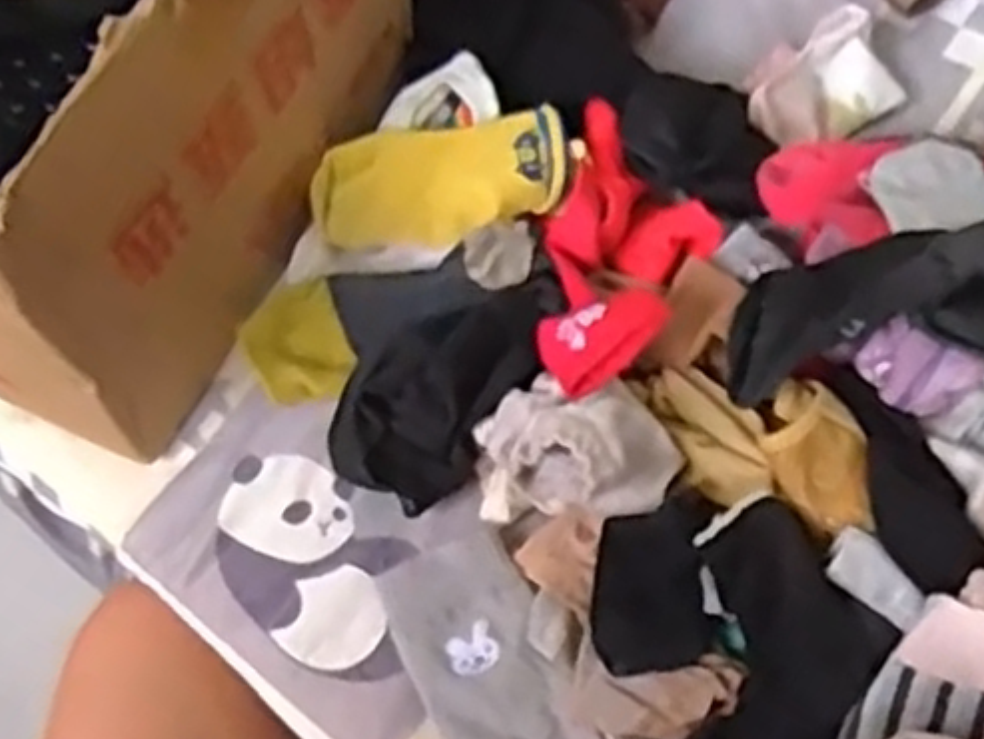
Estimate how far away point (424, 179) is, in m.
0.645
